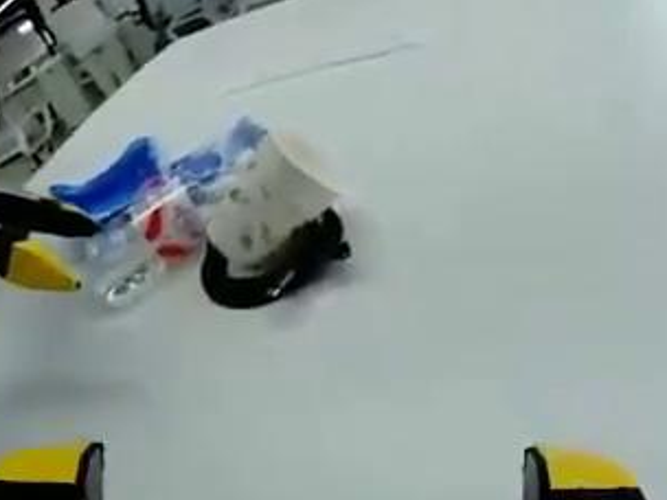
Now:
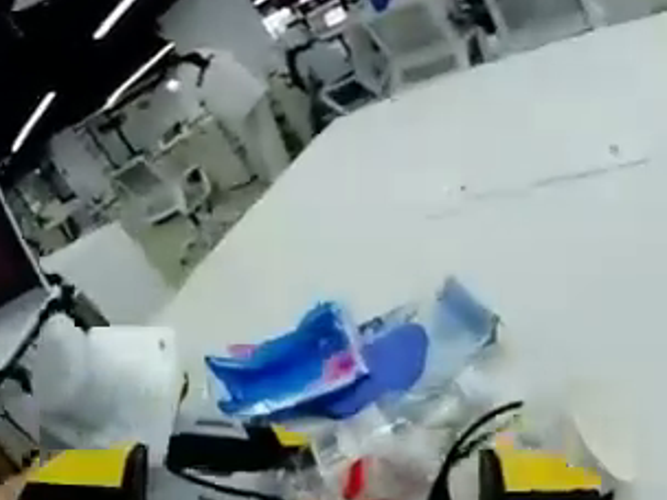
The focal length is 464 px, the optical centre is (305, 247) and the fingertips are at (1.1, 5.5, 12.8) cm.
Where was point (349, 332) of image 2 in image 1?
[162, 162]
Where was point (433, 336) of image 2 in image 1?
[224, 156]
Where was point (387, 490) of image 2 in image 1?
[177, 246]
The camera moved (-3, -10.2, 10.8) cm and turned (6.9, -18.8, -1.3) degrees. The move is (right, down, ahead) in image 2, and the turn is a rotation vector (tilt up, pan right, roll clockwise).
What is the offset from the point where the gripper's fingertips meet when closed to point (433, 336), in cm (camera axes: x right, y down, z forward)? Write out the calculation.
Same point in image 1: (224, 156)
Lens distortion: small
Without the rotation = (224, 156) rotated by (-6.9, 18.8, 1.3) degrees = (379, 214)
Shift in y = 214 − 336 = -122 px
Pixels from centre = 214 − 247 = -33 px
Depth = (focal length × move down − pixels from centre × move ahead) / shift = (464 × (-10.2) − (-33) × 10.8) / (-122) = (-4732.8 − (-356.4)) / (-122) = -4376.4 / (-122) = 35.9 cm
Right of the camera ≈ 10.2 cm
Down from the camera ≈ 7.2 cm
Offset = (right, down, depth) − fingertips = (10.2, 7.2, 35.9) − (1.1, 5.5, 12.8) = (9.1, 1.7, 23.1) cm
Would closing now pinch that exact spot? no
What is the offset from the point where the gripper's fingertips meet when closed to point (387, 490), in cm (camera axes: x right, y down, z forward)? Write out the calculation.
Same point in image 1: (177, 246)
Lens distortion: too large to triangulate
Depth by eye ≈ 25.0 cm
Right of the camera ≈ 4.9 cm
Down from the camera ≈ 14.7 cm
Offset = (right, down, depth) − fingertips = (4.9, 14.7, 25.0) − (1.1, 5.5, 12.8) = (3.8, 9.2, 12.2) cm
Would closing now pinch that exact spot? no
